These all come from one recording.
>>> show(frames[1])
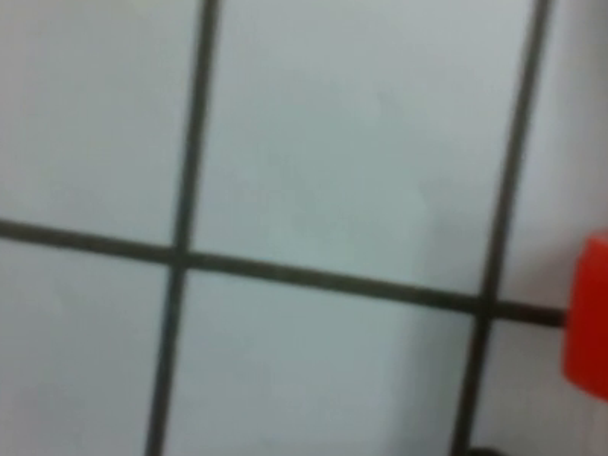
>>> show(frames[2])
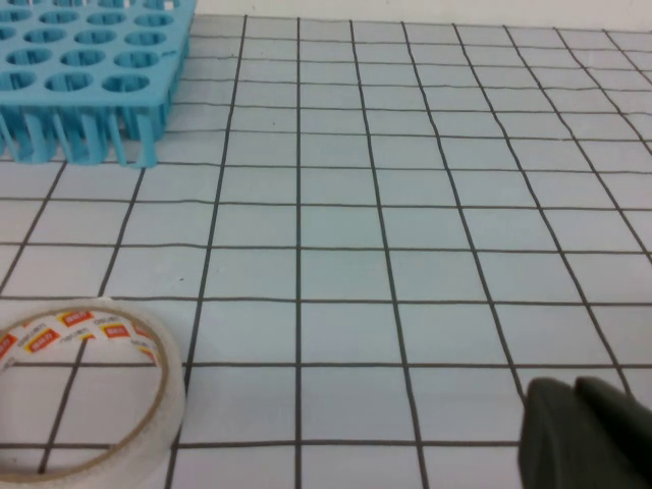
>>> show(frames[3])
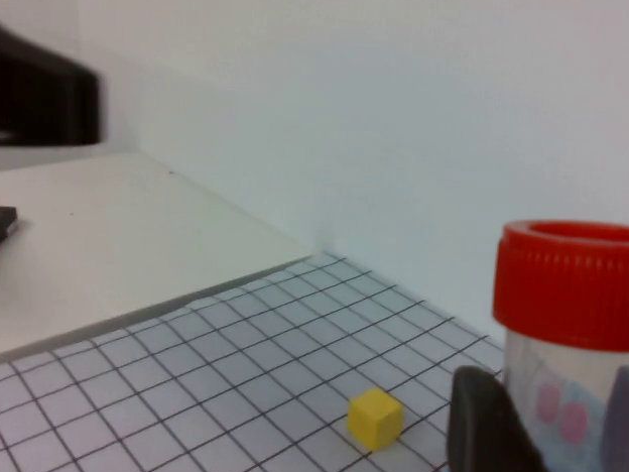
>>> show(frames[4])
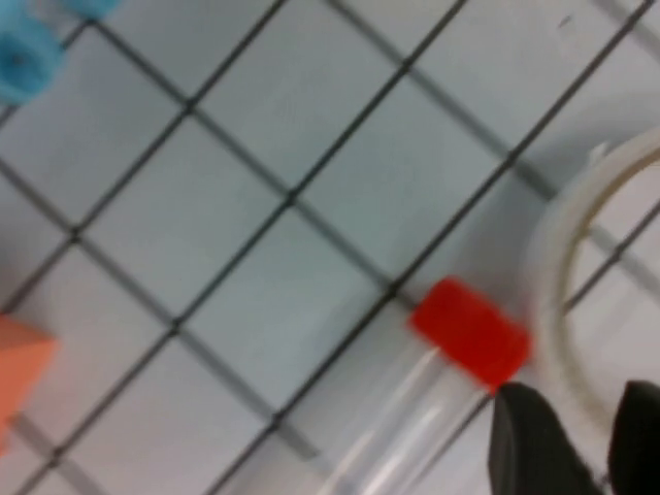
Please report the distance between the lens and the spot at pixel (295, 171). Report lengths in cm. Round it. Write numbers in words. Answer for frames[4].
eighteen centimetres

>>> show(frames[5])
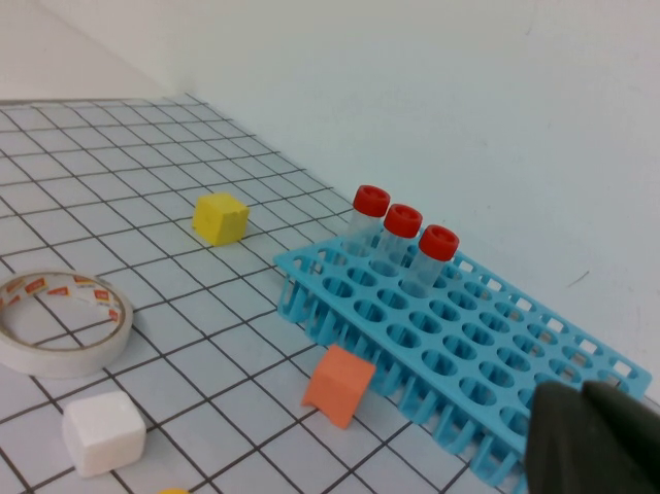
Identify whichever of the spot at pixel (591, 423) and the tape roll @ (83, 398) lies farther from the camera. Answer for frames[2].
the tape roll @ (83, 398)

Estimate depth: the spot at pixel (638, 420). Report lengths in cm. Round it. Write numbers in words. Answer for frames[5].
ten centimetres

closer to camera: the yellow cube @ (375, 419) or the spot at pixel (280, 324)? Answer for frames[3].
the yellow cube @ (375, 419)

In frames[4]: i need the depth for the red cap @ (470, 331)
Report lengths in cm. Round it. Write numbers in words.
fifteen centimetres

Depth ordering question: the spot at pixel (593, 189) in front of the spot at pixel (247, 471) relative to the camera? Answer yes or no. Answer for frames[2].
no

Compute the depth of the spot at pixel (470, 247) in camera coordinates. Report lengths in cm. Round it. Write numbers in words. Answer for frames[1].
eleven centimetres

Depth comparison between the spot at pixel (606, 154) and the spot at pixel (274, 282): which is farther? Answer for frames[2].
the spot at pixel (606, 154)

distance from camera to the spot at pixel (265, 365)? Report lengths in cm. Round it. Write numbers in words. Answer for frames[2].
twenty-seven centimetres

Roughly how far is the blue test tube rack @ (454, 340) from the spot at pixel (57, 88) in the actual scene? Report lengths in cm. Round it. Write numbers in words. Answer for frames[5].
fifty-eight centimetres

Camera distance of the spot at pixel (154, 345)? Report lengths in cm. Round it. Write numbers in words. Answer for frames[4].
eighteen centimetres

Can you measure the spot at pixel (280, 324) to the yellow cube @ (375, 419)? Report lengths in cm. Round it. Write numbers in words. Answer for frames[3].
twenty-one centimetres

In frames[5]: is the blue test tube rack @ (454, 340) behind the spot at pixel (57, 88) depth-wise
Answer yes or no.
no

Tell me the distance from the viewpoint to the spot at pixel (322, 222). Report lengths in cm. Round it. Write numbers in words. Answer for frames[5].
sixty-seven centimetres

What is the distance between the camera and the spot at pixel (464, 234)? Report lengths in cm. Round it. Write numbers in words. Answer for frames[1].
eleven centimetres

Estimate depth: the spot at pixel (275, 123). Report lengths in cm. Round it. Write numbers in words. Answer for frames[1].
eleven centimetres

